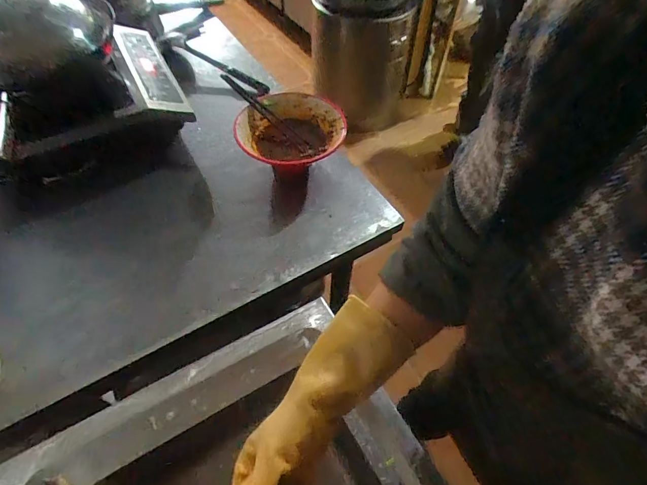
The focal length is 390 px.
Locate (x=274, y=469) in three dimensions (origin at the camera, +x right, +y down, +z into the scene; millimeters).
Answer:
(-47, 215, 368)

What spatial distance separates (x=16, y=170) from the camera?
0.698m

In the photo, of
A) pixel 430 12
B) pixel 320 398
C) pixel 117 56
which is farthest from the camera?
pixel 430 12

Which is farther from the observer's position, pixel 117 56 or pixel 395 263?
pixel 117 56

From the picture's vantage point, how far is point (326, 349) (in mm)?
414

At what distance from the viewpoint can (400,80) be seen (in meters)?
2.053

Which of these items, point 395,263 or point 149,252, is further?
point 149,252

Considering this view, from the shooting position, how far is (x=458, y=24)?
2.092 m

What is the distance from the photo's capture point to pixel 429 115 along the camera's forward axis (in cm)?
215.0

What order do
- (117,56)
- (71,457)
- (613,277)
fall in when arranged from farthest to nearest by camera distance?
(117,56), (71,457), (613,277)

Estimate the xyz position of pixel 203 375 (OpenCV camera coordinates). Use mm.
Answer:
(-167, 184, 537)

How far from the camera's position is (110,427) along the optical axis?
0.502 metres

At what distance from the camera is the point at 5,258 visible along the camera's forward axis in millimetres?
685

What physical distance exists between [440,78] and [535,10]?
2259 mm

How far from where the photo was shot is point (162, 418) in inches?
20.25

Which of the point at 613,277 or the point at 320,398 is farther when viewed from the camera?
the point at 320,398

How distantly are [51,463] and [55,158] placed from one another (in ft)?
1.691

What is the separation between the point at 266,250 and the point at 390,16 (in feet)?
4.867

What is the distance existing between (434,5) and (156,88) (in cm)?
163.4

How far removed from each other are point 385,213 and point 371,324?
31.8 centimetres

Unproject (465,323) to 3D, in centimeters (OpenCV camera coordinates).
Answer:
(14.7, 8.5, 40.2)

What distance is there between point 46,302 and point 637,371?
74.5cm

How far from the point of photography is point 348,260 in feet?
2.142
